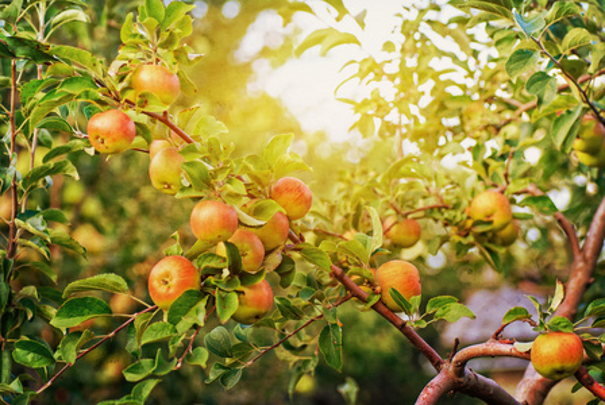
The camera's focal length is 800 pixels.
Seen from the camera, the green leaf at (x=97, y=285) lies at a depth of 105cm.
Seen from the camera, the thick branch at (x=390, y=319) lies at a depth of 108cm.
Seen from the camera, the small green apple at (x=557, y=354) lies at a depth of 103cm.
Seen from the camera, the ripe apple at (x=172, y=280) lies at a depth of 100cm.
